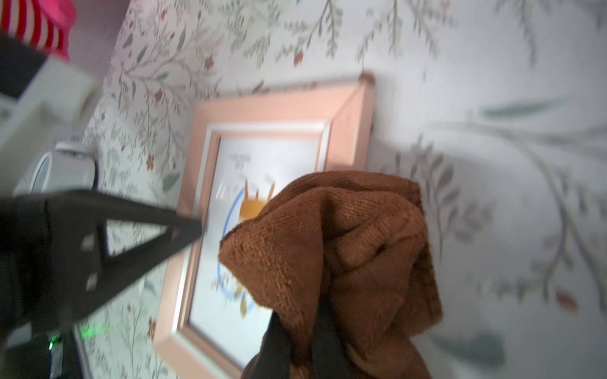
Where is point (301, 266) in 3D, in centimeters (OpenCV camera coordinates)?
(0.0, 2.6, 7.3)

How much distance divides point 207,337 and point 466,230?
19.2cm

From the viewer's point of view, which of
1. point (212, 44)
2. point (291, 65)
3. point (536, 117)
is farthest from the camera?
point (212, 44)

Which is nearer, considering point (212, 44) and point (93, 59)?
point (212, 44)

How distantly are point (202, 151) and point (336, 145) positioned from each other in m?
0.123

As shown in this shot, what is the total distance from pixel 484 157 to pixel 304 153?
0.308 ft

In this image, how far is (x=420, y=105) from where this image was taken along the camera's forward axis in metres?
0.113

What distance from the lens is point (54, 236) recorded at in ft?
0.339

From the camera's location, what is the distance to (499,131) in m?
0.096

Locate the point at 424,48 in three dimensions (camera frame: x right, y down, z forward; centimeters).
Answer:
(6.8, -7.0, 11.6)

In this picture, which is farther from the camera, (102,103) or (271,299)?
(102,103)

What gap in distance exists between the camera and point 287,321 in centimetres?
6.8

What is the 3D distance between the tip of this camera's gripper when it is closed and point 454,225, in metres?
0.080

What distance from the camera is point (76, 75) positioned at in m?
0.121

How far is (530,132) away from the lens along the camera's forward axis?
0.091 metres

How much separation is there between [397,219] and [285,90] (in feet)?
0.394

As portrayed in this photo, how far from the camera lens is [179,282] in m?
0.179

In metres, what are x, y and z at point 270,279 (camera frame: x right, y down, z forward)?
(-0.010, 0.029, 0.070)

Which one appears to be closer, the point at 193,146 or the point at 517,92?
the point at 517,92

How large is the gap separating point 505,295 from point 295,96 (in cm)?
14.3

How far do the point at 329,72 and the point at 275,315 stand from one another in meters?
0.136

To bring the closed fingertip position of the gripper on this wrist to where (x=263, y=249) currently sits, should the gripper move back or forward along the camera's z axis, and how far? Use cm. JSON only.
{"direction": "back", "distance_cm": 2.3}

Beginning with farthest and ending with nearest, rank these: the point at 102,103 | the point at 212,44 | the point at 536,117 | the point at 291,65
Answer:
the point at 102,103 → the point at 212,44 → the point at 291,65 → the point at 536,117

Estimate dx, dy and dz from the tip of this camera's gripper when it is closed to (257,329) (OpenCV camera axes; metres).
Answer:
(-0.031, 0.042, 0.052)

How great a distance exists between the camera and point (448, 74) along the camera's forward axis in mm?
109

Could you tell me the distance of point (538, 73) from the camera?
9.2cm

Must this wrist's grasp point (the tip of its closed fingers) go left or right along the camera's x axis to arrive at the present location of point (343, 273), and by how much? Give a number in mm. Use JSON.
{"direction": "right", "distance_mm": 17}
